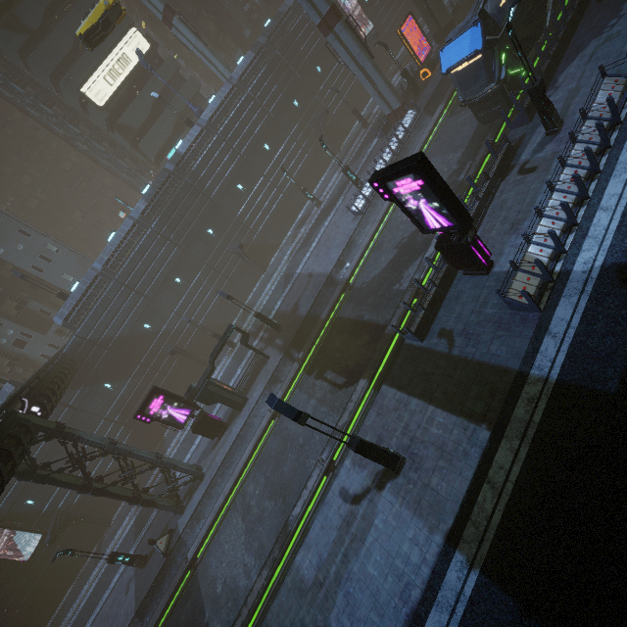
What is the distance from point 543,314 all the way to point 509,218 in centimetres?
530

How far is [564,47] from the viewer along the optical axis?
1662 cm

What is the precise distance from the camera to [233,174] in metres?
33.8

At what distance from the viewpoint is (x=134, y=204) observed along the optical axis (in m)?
61.6

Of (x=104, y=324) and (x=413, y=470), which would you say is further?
(x=104, y=324)

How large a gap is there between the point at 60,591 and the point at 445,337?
43.0 metres

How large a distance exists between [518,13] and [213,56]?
30380 mm

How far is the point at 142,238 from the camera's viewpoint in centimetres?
3061

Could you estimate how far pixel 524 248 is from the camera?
12.4 m

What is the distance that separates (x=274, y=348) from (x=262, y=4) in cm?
5167

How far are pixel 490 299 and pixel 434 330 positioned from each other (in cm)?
249

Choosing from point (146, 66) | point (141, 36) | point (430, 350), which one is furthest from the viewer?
point (141, 36)

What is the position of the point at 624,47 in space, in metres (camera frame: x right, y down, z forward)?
(13.74, -11.75, 13.84)

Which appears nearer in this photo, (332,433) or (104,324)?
(332,433)

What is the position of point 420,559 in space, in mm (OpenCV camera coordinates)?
(3235, 7430, 9453)

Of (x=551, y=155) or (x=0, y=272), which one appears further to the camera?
(x=0, y=272)

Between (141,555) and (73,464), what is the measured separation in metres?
9.02

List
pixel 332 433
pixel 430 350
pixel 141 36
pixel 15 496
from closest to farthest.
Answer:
pixel 430 350, pixel 332 433, pixel 15 496, pixel 141 36

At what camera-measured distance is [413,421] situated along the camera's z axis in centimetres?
1203

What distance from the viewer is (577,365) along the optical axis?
9047mm

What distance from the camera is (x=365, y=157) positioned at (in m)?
31.1

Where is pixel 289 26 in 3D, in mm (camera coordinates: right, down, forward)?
(-2716, -32421, 35469)

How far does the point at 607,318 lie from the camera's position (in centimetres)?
909
